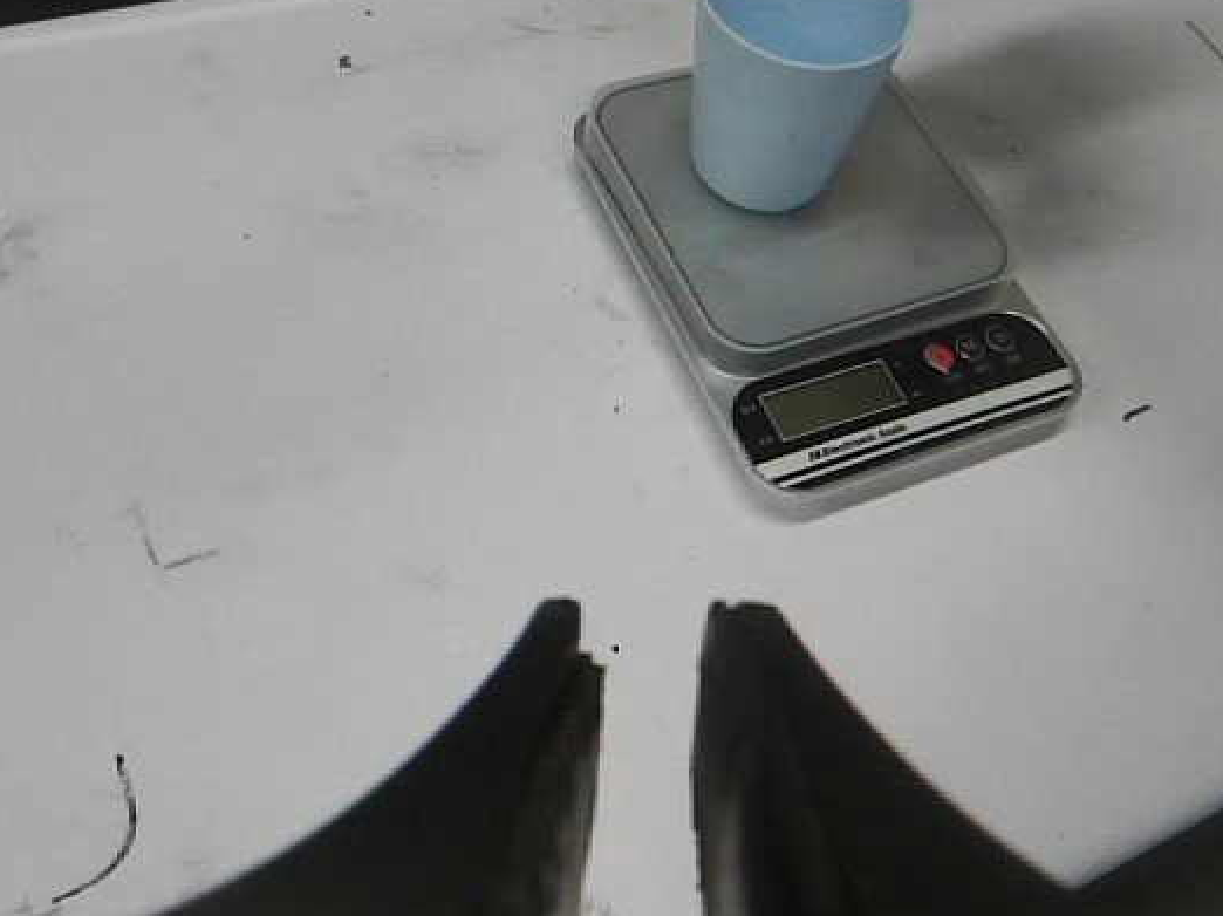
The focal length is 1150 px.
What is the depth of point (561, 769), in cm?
9.9
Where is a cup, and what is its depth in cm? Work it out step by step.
Pixel: (802, 12)
Endpoints: (694, 57), (883, 77)
Span in pixels = √((883 - 694)² + (77 - 57)²) = 190 px
Real span ≈ 6.6 cm
Depth = focal length × real span / span in pixels = 1150 × 6.6 / 190 = 39.9 cm
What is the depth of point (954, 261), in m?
0.456
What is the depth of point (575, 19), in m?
0.559
